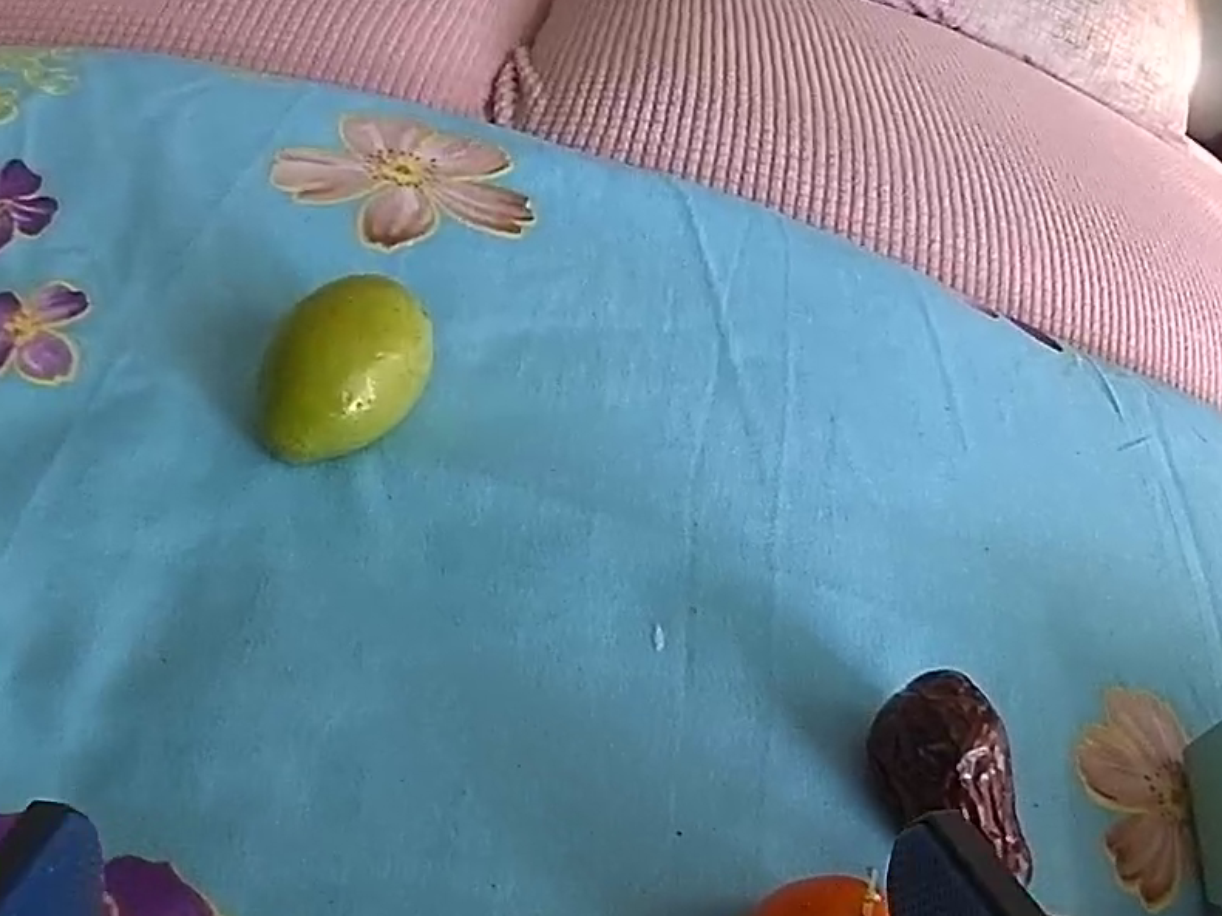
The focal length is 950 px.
**Question:** Numbering them 1 and 2 from the right in this photo, which gets number 1, the dark wrinkled fruit seen at (938, 751) or the green fruit seen at (346, 360)?
**Answer:** the dark wrinkled fruit

**Question:** To keep the green fruit seen at (346, 360) from colliding with the dark wrinkled fruit seen at (938, 751), which sideways direction in the image should it not be moved, right or left?
**Answer:** right

